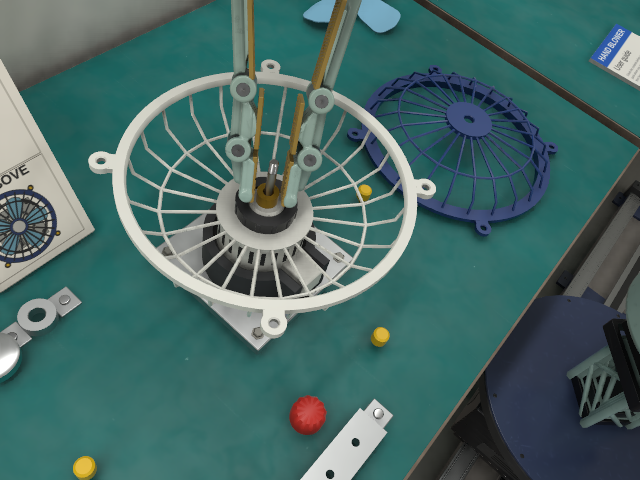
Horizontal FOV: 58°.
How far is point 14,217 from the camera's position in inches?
20.43

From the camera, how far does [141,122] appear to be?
49.4cm

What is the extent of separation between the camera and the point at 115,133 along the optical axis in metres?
0.663

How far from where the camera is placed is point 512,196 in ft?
2.394

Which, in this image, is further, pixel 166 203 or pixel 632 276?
pixel 632 276

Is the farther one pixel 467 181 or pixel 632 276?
pixel 632 276

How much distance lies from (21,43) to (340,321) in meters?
0.480

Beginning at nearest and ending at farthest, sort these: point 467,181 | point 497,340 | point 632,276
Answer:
point 497,340 < point 467,181 < point 632,276

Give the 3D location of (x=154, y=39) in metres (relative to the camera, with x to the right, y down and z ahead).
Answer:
(-0.220, -0.267, 0.764)

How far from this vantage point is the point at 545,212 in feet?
2.379

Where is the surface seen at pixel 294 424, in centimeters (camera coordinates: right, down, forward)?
(-2.3, 16.3, 50.8)

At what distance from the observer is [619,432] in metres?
1.153

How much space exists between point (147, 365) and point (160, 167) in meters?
0.235

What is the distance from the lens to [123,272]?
56.7 cm

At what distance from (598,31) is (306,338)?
797mm

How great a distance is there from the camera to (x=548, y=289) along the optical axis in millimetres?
1652

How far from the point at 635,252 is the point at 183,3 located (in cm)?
154.6

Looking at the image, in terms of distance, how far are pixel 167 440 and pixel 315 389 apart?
13.9 cm

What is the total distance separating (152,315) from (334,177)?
271 mm

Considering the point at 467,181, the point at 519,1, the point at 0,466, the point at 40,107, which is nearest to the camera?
the point at 0,466

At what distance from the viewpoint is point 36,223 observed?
1.756 feet

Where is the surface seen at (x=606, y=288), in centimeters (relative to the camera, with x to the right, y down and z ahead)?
(84.7, 14.3, 169.6)
